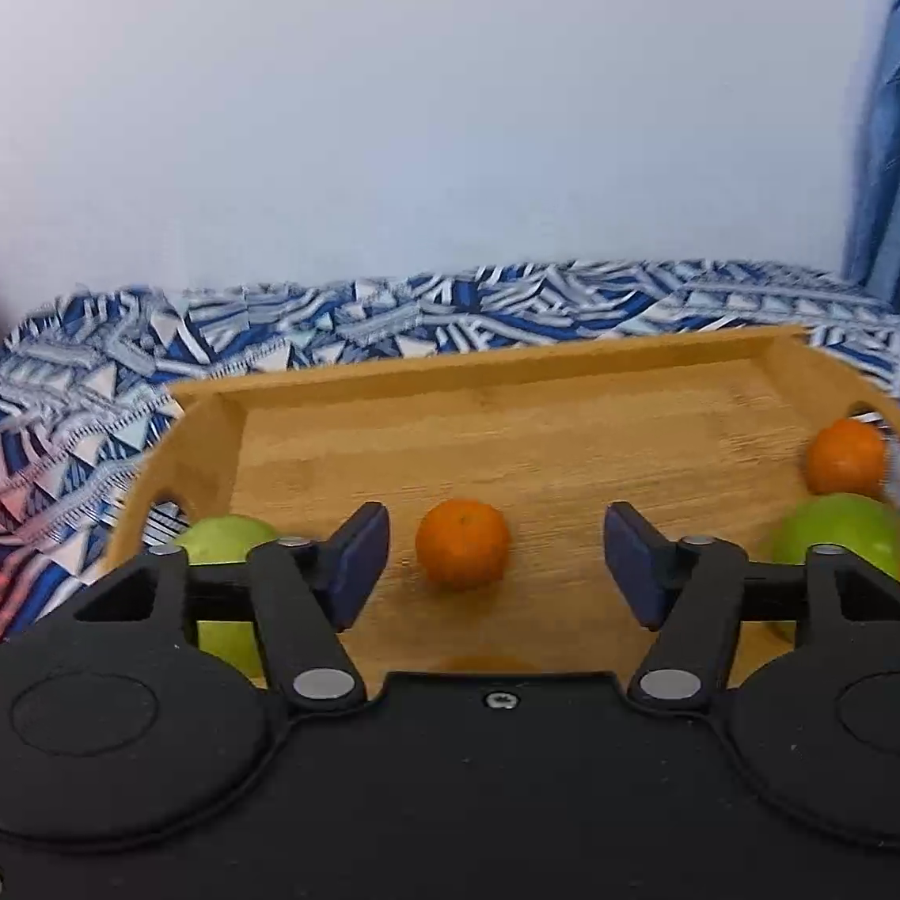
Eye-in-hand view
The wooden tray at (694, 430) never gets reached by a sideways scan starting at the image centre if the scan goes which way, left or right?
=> left
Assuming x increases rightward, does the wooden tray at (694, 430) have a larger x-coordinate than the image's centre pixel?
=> yes
